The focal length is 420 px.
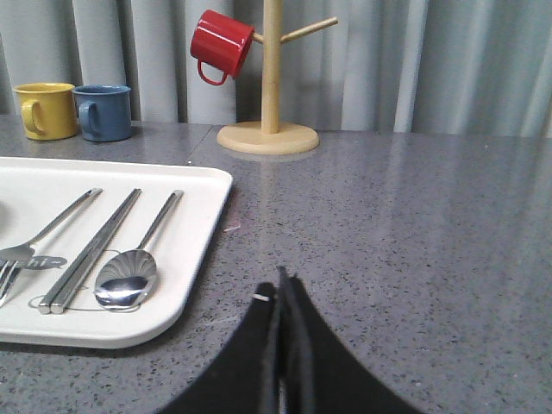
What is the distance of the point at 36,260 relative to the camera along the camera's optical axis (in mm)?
305

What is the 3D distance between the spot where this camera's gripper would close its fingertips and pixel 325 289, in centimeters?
17.5

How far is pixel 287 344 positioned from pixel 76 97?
57.5 centimetres

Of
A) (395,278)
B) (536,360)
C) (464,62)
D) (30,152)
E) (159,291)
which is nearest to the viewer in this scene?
(536,360)

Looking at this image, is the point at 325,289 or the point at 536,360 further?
the point at 325,289

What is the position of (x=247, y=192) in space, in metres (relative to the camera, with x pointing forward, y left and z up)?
(0.437, 0.027, 0.004)

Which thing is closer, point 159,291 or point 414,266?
point 159,291

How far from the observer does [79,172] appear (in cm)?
46.4

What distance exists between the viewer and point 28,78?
0.69 metres

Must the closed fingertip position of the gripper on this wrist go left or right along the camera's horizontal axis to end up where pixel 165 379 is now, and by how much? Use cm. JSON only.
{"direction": "left", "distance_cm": 5.7}

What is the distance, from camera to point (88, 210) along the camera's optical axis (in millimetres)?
382

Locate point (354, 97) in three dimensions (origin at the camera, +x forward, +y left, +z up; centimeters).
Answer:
(67.5, -12.9, 15.7)

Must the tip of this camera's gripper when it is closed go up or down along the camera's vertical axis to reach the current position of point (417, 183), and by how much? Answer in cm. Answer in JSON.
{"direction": "up", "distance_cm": 4.7}

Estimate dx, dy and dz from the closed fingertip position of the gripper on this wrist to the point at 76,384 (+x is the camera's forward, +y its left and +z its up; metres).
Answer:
(0.092, 0.099, -0.059)

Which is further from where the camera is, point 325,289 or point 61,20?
point 61,20

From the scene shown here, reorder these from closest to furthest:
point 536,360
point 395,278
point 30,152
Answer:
point 536,360
point 395,278
point 30,152

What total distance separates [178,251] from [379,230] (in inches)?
6.69

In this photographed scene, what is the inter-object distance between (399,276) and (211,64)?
1.324 ft

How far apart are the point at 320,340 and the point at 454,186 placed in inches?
17.20

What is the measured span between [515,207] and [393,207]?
0.403 feet

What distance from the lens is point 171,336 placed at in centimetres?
24.0

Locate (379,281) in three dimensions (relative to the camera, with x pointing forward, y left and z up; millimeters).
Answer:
(296, -74, -59)

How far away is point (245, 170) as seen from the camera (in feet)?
1.65

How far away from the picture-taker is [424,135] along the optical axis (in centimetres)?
67.7

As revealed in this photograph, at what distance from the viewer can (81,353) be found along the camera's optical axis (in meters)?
0.23

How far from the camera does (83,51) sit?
0.66 meters

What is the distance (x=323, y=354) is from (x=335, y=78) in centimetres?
65.3
